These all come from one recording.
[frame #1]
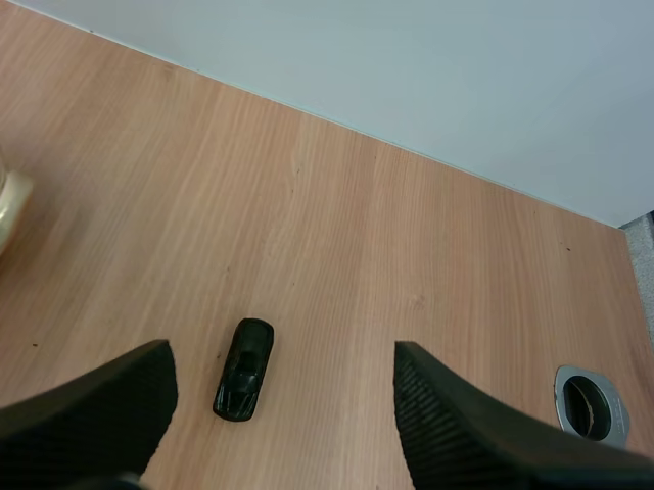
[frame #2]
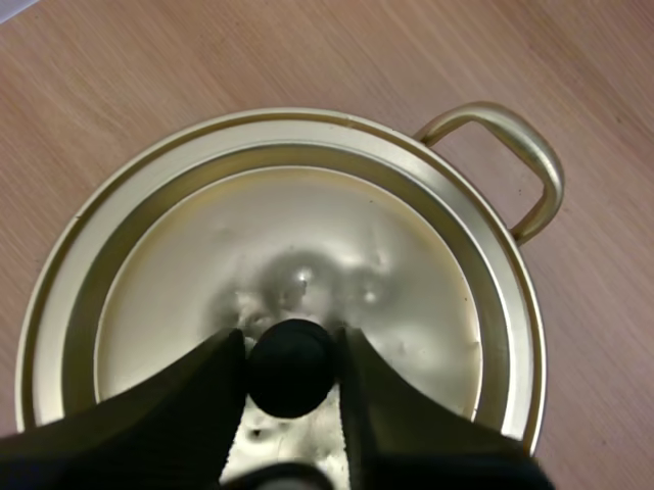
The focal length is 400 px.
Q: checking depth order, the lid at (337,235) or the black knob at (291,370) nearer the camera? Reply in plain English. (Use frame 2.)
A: The black knob is the nearer one.
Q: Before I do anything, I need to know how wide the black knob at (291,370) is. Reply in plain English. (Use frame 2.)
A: Around 1.0 inches across.
